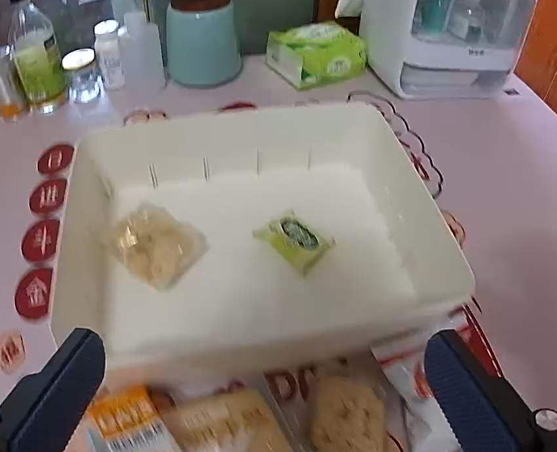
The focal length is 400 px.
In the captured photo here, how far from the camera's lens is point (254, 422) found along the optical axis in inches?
10.19

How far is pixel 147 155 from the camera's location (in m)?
0.402

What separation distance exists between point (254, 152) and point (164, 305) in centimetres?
19.0

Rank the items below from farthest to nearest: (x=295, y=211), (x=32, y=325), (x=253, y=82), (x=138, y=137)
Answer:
1. (x=253, y=82)
2. (x=295, y=211)
3. (x=138, y=137)
4. (x=32, y=325)

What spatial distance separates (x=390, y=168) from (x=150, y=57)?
0.375 m

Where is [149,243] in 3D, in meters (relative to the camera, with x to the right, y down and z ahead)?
(-0.118, 0.016, 0.356)

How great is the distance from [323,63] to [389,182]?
252 mm

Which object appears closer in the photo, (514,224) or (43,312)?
(43,312)

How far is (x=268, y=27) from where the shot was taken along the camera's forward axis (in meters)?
0.651

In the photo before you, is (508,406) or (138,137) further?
(138,137)

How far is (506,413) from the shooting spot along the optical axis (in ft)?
0.228

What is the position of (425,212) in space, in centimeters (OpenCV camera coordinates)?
(13.0, -1.2, 34.0)

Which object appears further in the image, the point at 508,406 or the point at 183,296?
the point at 183,296

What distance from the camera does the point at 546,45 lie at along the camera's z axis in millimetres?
1654

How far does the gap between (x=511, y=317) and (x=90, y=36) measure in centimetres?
71.3

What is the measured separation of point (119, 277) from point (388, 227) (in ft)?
0.905

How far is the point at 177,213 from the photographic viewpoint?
41.4cm

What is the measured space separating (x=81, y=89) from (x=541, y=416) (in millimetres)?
643

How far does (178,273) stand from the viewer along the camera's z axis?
0.362m

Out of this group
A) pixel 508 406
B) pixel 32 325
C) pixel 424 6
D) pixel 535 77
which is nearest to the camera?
pixel 508 406

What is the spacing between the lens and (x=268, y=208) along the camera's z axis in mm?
425

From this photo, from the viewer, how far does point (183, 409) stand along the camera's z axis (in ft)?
0.871

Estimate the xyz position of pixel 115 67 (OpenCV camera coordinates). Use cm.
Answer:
(-24.0, -23.6, 52.8)
